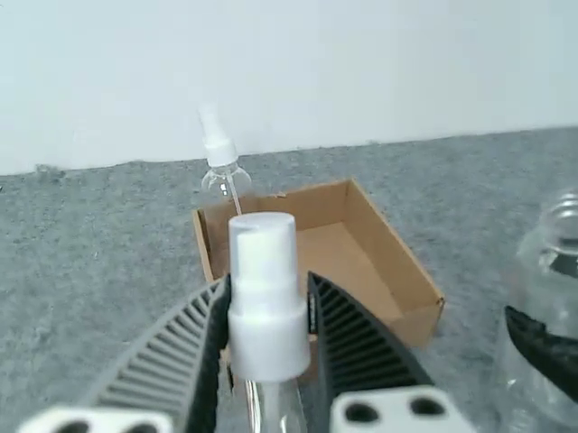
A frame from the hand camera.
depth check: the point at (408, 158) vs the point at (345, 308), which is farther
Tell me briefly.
Farther: the point at (408, 158)
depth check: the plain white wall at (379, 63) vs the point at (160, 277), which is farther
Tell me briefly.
Farther: the plain white wall at (379, 63)
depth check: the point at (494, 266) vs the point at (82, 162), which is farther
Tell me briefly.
Farther: the point at (82, 162)
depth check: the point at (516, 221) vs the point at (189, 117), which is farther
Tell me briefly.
Farther: the point at (189, 117)
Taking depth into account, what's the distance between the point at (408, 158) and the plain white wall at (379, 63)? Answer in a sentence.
They're about 5.0 inches apart.
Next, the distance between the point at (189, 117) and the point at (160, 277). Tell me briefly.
Roughly 9.4 inches in a straight line.
